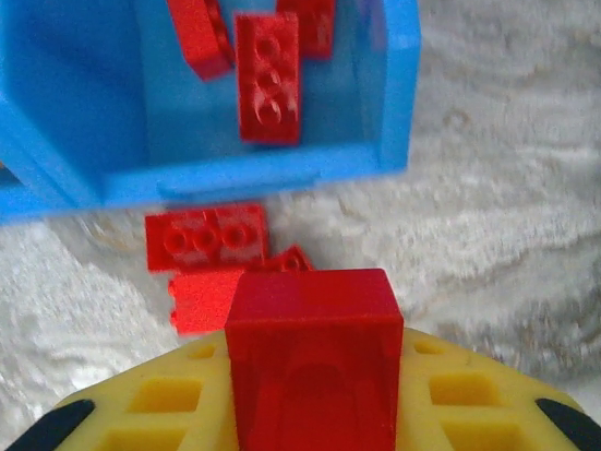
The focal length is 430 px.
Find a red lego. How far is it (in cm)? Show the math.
Position in the image: (313, 337)
Edges: (231, 361), (398, 361)
Span in pixels = 398 − 231 = 167 px
Physical span ≈ 2.7 cm
Distance = focal length × physical span ÷ span in pixels = 430 × 2.7 ÷ 167 = 7.0 cm
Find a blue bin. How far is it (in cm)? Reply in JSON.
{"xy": [81, 93], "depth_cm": 18.8}
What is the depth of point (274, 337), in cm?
6.8
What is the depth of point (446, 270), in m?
0.240
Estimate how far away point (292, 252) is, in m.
0.228
